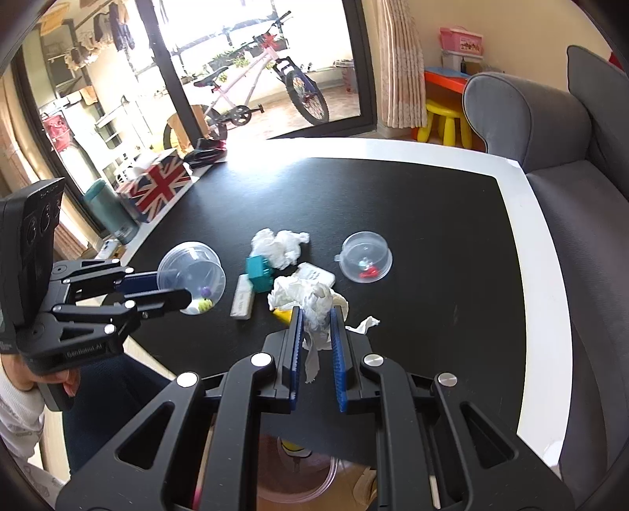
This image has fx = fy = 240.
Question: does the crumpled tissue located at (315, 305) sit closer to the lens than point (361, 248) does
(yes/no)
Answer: Yes

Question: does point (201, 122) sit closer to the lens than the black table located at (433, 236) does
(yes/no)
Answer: No

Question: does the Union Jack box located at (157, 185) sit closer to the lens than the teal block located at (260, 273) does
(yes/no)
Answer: No

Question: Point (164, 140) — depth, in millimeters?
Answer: 1341 millimeters

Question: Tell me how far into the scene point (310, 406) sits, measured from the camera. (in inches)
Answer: 7.4 inches

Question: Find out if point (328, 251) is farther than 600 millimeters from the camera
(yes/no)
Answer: No

